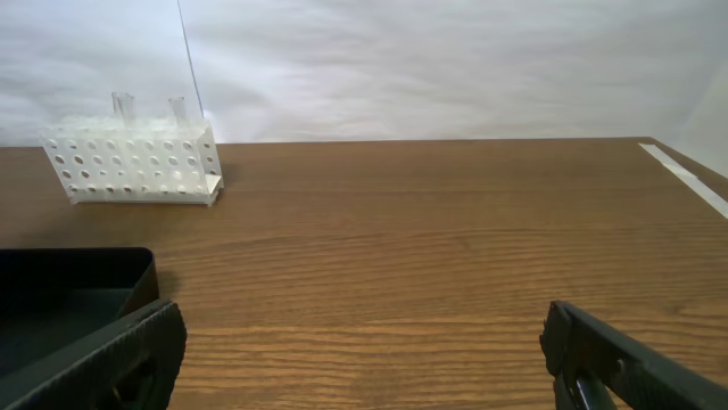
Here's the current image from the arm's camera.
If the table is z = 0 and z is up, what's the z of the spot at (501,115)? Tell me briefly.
Measured up from the table, the spot at (501,115) is at 0.045 meters.
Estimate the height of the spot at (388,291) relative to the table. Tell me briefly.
Measured up from the table, the spot at (388,291) is at 0.000 meters.
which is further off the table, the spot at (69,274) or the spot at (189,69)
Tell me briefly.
Of the spot at (69,274) and the spot at (189,69), the spot at (189,69) is higher.
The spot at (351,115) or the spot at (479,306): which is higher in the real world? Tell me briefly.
The one that's higher is the spot at (351,115).
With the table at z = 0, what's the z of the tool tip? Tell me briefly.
The fingertips are 0.173 meters off the table.
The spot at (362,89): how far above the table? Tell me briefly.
The spot at (362,89) is 0.087 meters above the table.
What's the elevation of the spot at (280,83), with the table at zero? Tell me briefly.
Relative to the table, the height of the spot at (280,83) is 0.098 meters.
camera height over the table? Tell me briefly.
The camera is 0.253 meters above the table.
